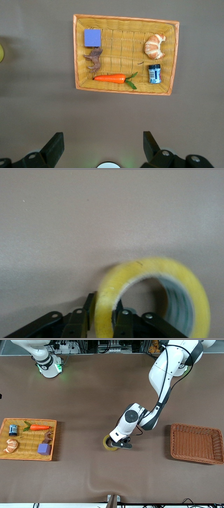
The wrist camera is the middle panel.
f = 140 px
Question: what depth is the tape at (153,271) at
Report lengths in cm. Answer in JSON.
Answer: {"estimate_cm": 12.7}

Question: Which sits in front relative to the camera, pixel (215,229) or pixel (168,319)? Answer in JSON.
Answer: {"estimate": "pixel (168,319)"}

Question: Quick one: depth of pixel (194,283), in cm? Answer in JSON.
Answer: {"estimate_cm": 13.2}

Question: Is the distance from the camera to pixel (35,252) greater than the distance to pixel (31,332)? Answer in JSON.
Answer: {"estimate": true}

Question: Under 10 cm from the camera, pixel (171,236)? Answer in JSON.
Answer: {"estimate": false}

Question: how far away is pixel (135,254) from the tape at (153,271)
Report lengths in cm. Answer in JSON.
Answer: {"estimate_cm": 4.9}

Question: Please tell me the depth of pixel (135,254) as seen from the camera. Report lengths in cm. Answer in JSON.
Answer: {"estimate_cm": 17.3}

